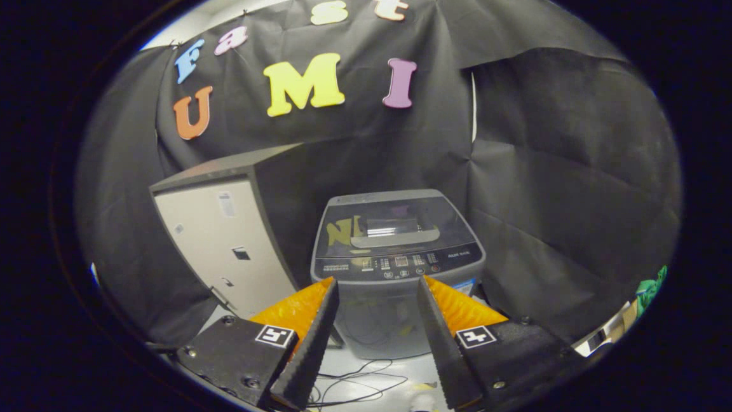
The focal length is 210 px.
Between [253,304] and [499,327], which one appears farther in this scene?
[253,304]

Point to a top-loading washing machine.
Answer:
(397, 267)

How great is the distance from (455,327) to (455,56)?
1038mm

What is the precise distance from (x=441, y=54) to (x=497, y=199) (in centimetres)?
79.8

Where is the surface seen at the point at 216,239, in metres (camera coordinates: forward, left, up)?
(0.354, 0.330, -0.086)

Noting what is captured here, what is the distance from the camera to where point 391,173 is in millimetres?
905

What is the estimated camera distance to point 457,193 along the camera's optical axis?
872mm

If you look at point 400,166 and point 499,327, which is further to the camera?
point 400,166

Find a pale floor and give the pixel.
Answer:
[377,375]

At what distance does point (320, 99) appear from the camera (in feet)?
2.379

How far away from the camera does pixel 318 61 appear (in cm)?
63.6

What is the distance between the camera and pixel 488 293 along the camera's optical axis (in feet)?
2.457

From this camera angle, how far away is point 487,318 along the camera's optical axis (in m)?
0.078

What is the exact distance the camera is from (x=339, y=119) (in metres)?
0.781

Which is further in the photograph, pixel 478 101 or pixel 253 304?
pixel 478 101

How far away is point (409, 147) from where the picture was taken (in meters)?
0.857

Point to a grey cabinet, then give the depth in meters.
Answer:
[224, 248], 0.366 meters

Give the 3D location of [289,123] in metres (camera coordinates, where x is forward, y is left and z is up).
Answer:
(0.765, 0.335, 0.397)

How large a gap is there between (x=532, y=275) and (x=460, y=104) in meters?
0.856

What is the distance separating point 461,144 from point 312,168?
26.05 inches
